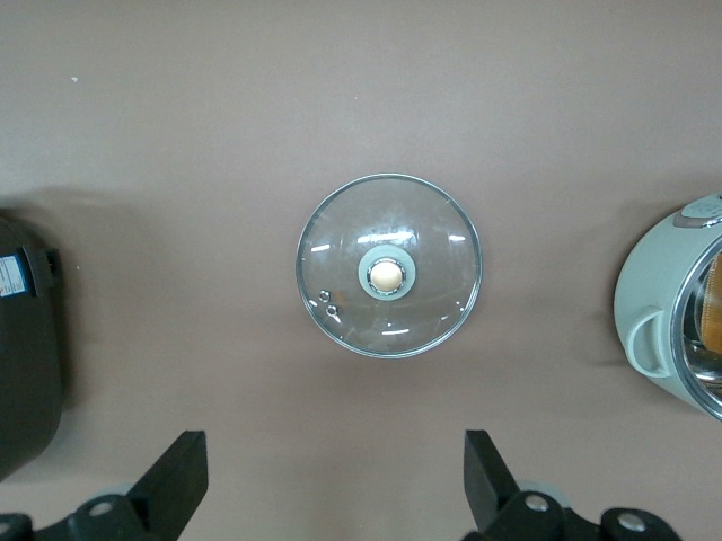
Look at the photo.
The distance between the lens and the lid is 53.3 centimeters.
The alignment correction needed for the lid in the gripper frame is 4.0 centimeters to the right and 4.2 centimeters up.
